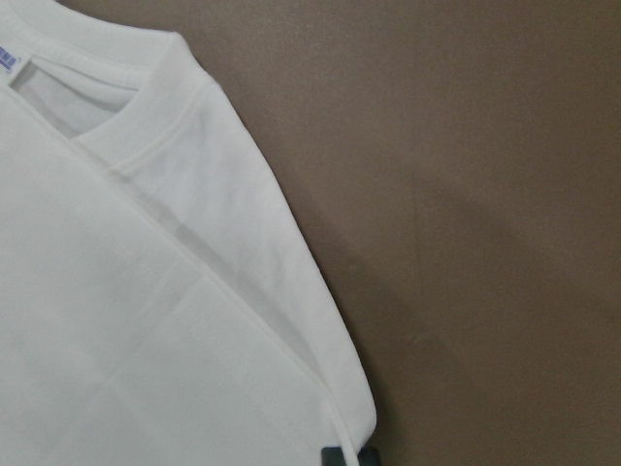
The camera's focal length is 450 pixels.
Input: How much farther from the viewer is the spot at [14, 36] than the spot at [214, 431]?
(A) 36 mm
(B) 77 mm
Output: A
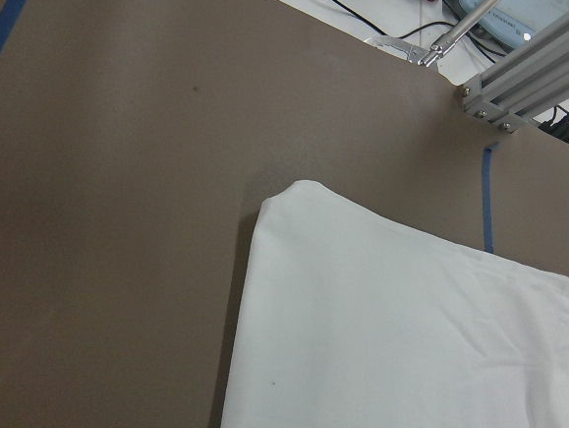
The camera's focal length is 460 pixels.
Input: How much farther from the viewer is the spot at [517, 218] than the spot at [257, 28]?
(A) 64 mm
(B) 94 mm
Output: A
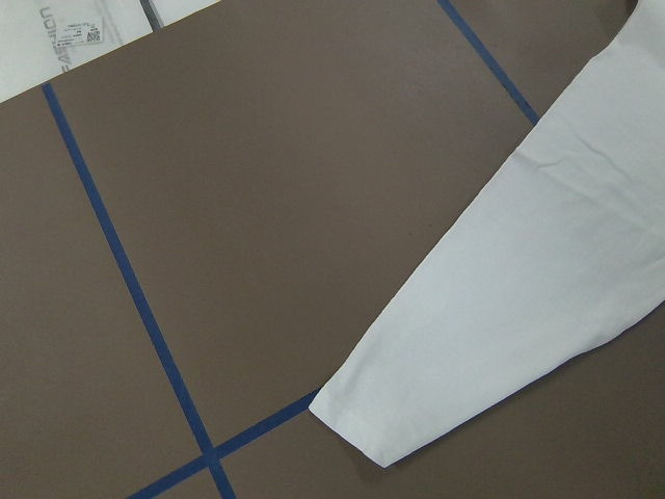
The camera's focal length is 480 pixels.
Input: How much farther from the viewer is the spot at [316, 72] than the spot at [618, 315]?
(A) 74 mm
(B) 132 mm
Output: A
